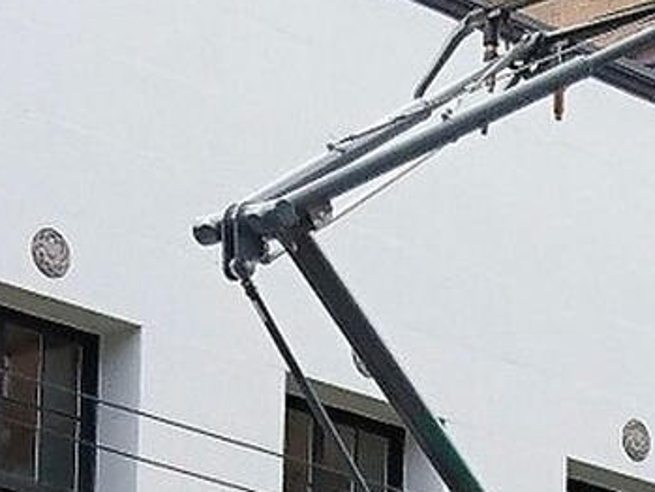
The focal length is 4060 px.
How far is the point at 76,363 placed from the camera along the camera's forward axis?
20374mm

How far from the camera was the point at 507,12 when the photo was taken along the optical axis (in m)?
14.0

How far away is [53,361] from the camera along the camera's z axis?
2025 cm

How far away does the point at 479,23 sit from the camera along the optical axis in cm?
1384

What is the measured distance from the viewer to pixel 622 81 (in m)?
23.7

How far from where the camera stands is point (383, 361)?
13.0m

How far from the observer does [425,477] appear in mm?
21957

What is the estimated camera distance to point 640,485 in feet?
76.8

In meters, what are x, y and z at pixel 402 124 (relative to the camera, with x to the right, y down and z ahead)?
(0.24, -0.39, 13.18)

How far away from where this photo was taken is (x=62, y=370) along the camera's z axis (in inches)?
799
